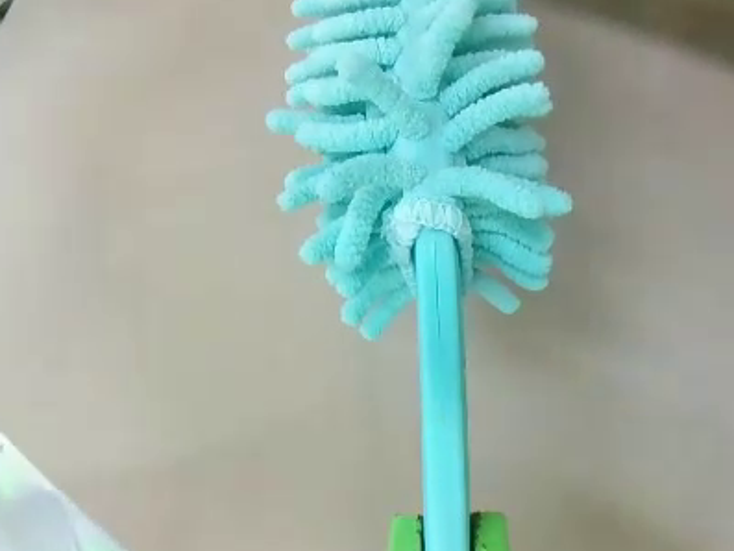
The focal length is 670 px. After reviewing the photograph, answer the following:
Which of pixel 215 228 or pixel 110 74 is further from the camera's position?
pixel 110 74

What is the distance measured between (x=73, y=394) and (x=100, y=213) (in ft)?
0.46

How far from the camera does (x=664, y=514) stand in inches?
10.78

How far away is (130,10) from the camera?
524 mm

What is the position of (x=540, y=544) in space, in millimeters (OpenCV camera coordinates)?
(84, 129, 300)

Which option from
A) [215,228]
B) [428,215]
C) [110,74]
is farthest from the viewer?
[110,74]

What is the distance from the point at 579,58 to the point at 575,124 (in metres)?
0.04

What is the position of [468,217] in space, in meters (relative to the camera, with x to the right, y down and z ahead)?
(0.022, -0.013, 0.146)

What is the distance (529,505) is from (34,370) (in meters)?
0.42

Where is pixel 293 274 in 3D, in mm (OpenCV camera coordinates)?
(-44, -1, 395)

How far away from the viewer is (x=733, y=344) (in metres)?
0.27

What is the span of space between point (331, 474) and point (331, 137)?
25.6cm

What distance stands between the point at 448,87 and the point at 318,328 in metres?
0.25

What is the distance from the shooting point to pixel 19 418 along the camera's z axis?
1.702ft

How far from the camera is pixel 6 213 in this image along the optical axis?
57.2cm

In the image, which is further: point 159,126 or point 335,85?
point 159,126

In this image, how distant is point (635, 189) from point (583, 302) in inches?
2.39

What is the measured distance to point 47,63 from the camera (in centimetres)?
57.8

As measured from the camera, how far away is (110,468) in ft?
1.49

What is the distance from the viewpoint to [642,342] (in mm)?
293

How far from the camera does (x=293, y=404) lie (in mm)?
382

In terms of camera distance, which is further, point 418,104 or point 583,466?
point 583,466

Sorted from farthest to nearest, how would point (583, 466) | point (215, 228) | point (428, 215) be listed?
point (215, 228)
point (583, 466)
point (428, 215)
